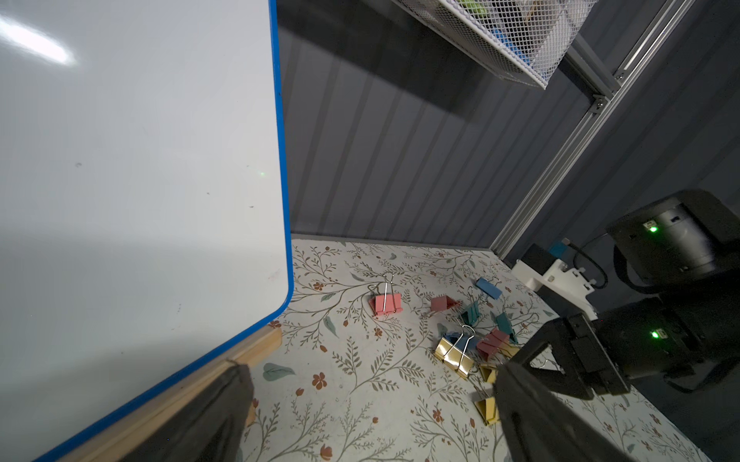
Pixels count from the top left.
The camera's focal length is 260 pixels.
Along the camera's viewing axis, the point at <362, 79> is 39.2 cm out.
Of the two, the point at <463, 62> and the point at <535, 241>, the one nearest the camera is the point at <463, 62>.
Comparing the point at <488, 161> and the point at <261, 219>, the more distant object is the point at <488, 161>.
The photo places the point at <595, 346> at a depth of 23.4 cm.
Relative to the camera, the point at <449, 40> sits at a depth of 37.0 cm.
